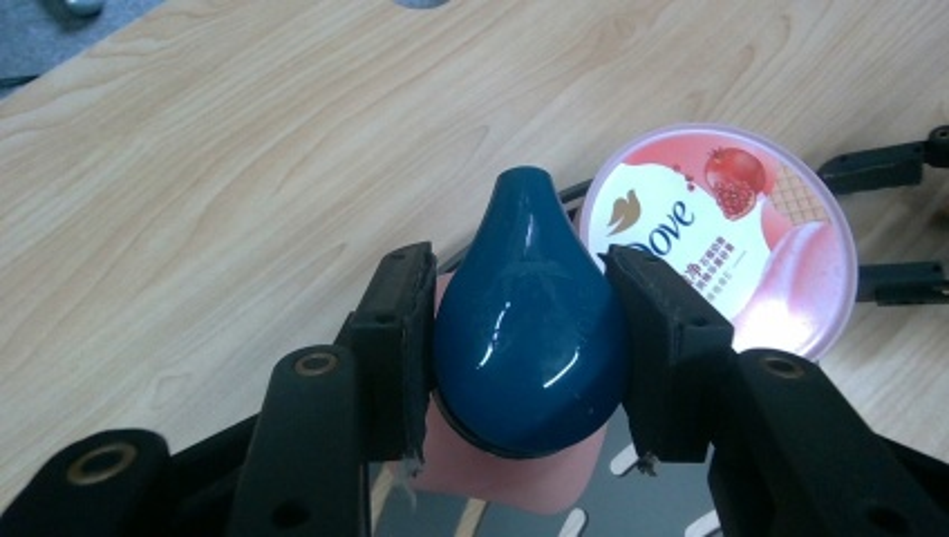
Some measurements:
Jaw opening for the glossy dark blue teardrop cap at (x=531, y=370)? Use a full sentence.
A gripper closing on the glossy dark blue teardrop cap at (x=531, y=370) needs an opening of about 35 mm.
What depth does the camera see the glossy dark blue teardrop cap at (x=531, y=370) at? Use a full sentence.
The glossy dark blue teardrop cap at (x=531, y=370) has a depth from the camera of 86 mm.
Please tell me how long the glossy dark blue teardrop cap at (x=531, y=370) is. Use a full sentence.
The maximum extent of the glossy dark blue teardrop cap at (x=531, y=370) is roughly 56 mm.
